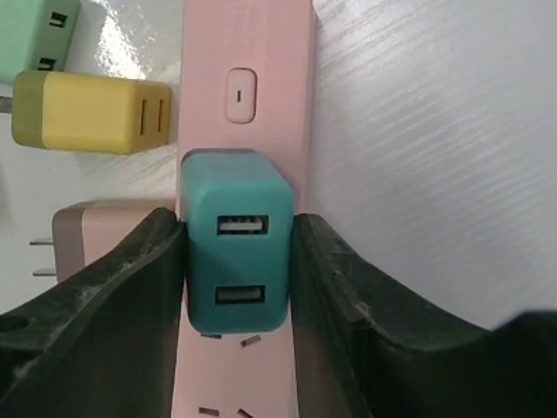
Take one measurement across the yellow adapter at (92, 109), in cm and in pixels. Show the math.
Physical size ≈ 2.6 cm
Opposite edges: (89, 151), (95, 75)
Size in pixels = √((95 - 89)² + (151 - 75)²) = 76 px
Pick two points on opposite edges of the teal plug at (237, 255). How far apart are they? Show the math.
Physical size ≈ 5.1 cm
Opposite edges: (237, 150), (237, 333)
Size in pixels = 333 - 150 = 183 px
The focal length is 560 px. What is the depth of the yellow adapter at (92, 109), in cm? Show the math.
Distance from the camera = focal length · physical size / size in pixels = 560 · 2.6 / 76 = 19.2 cm
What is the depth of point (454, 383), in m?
0.045
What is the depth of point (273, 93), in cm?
18.3
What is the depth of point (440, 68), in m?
0.197
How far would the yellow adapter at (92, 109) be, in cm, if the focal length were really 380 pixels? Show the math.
Distance from the camera = focal length · physical size / size in pixels = 380 · 2.6 / 76 = 13.0 cm
